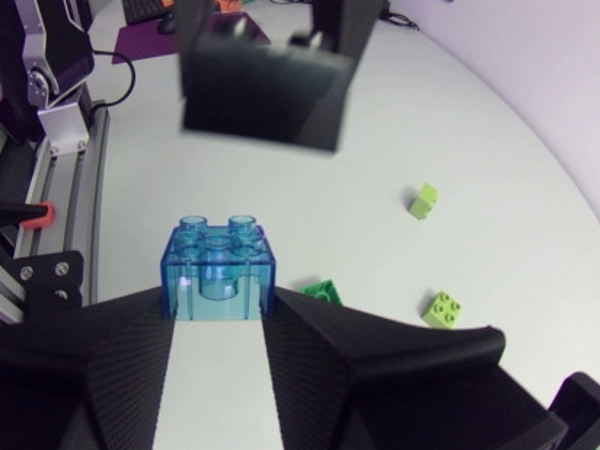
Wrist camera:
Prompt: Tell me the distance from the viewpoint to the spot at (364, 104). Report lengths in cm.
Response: 54 cm from the camera.

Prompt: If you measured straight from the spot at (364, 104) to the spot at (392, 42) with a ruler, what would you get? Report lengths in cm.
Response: 38 cm

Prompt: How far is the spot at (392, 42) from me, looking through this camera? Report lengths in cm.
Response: It's roughly 76 cm from the lens.

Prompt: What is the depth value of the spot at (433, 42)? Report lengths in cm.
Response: It's roughly 83 cm from the lens.

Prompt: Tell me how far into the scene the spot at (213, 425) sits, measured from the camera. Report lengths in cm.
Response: I'd say 23 cm.

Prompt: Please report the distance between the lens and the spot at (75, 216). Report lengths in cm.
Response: It's about 28 cm away.

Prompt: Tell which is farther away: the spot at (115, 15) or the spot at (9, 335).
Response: The spot at (115, 15) is more distant.

